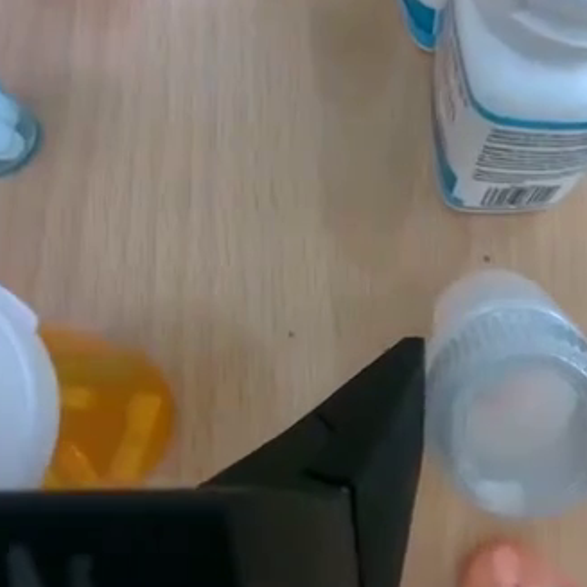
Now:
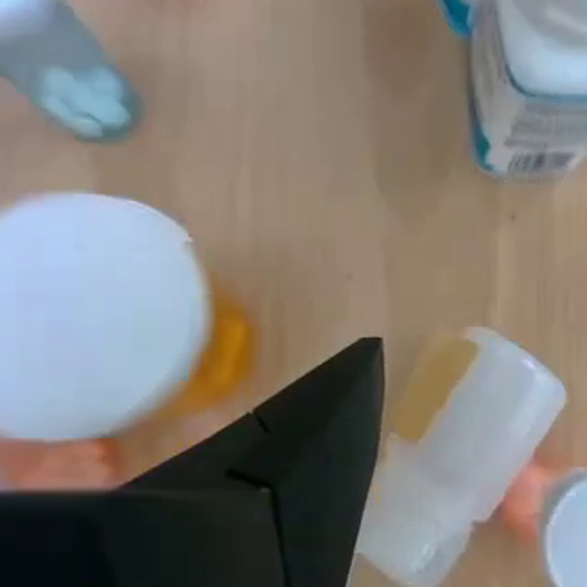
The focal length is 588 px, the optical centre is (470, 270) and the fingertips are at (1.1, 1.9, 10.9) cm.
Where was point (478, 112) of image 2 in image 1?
[442, 137]
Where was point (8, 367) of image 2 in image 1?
out of view
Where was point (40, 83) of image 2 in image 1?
out of view
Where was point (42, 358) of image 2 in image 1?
out of view
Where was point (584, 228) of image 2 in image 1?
[571, 268]
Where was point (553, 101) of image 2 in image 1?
[529, 128]
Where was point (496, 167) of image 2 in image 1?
[466, 202]
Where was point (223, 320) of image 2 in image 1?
[135, 396]
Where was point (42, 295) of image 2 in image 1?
out of view
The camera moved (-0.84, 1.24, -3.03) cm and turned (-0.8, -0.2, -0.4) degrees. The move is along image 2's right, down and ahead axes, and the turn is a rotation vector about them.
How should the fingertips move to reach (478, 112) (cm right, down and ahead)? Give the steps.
In image 1: (442, 137)
Lens distortion: small
With the camera's turn undone = (442, 137) rotated by (0.8, 0.2, 0.4) degrees = (445, 128)
Parallax in x = 445 − 478 = -33 px
Pixels from centre = 445 − 470 = -25 px
Depth = (focal length × move right − pixels from centre × move ahead) / parallax = (588 × (-0.84) − (-25) × (-3.03)) / (-33) = (-493.92 − 75.75) / (-33) = -569.67 / (-33) = 17.3 cm
Right of the camera = (x − centre x) × depth / focal length = (478 − 470) × 17.3 / 588 = 0.2 cm
Down from the camera = (y − centre y) × depth / focal length = (112 − 270) × 17.3 / 588 = -4.6 cm
From the fingertips = (right, down, depth) − fingertips = (0.2, -4.6, 17.3) − (1.1, 1.9, 10.9) = (-0.9, -6.5, 6.4) cm
Between the fingers? no
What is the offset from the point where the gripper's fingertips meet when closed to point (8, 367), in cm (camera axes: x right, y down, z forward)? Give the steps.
In image 1: out of view, so can't triangulate
Depth by eye ≈ 10.3 cm
Right of the camera = (x − centre x) × depth / focal length = (8 − 470) × 10.3 / 588 = -8.1 cm
Down from the camera = (y − centre y) × depth / focal length = (367 − 270) × 10.3 / 588 = 1.7 cm
From the fingertips = (right, down, depth) − fingertips = (-8.1, 1.7, 10.3) − (1.1, 1.9, 10.9) = (-9.2, -0.2, -0.6) cm
Between the fingers? no
